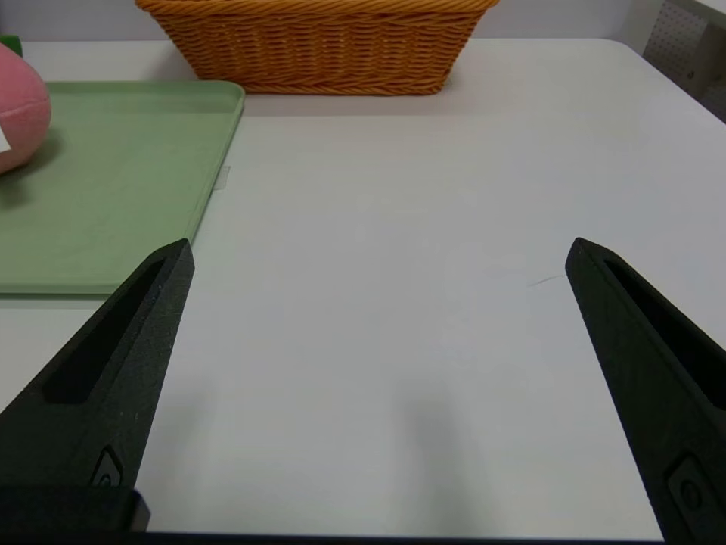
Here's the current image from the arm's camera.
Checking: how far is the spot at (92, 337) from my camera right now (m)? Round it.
approximately 0.08m
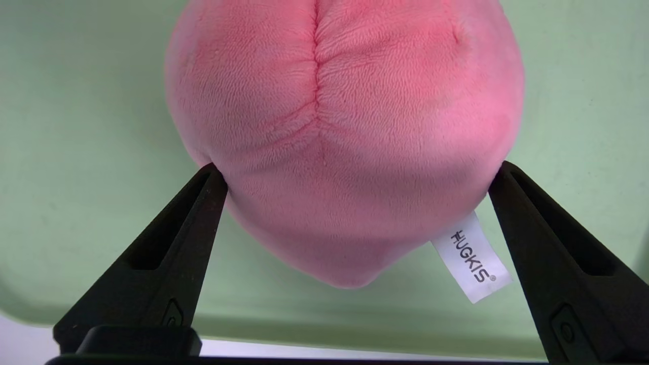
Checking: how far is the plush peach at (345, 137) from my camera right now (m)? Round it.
approximately 0.08m
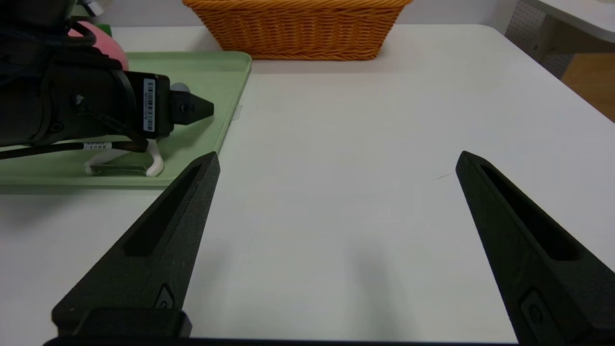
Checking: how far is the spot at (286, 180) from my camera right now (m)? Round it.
approximately 0.27m
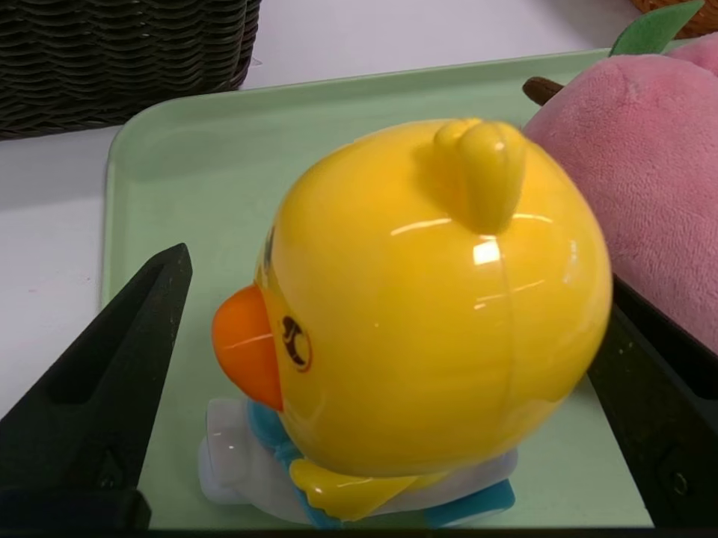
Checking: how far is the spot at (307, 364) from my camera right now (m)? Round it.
approximately 0.07m
